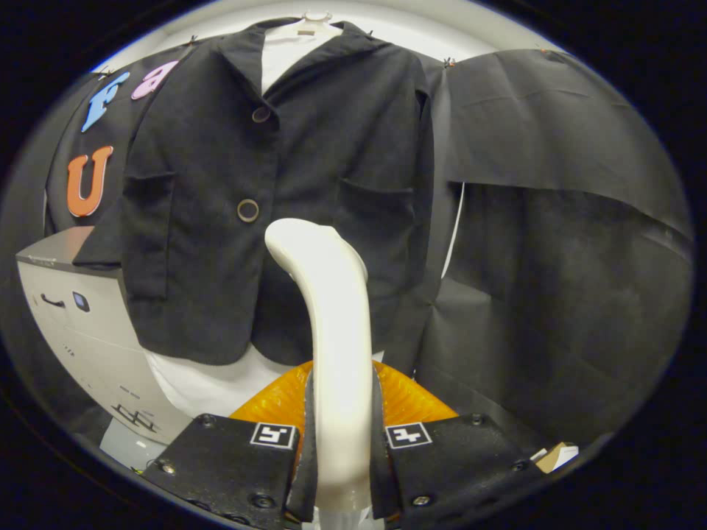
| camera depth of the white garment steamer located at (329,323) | 11 cm. |
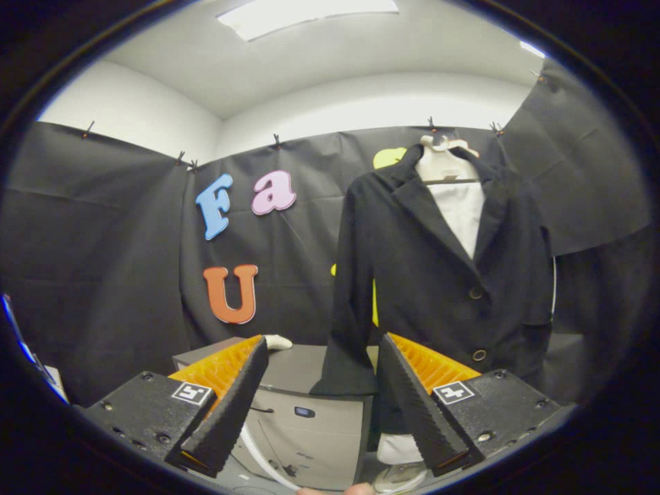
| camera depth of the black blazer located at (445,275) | 30 cm. |
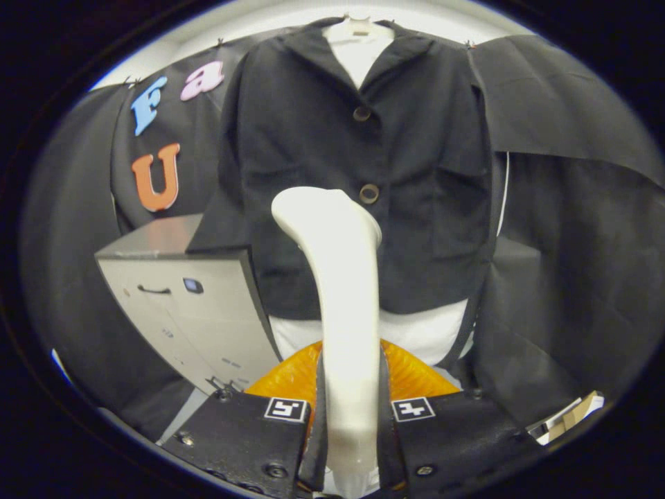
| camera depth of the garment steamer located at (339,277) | 12 cm. |
